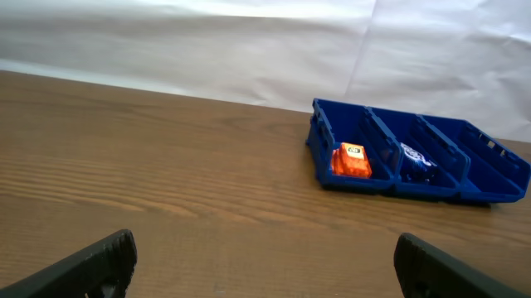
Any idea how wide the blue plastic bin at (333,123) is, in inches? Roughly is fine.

6

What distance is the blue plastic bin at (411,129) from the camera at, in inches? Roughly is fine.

19

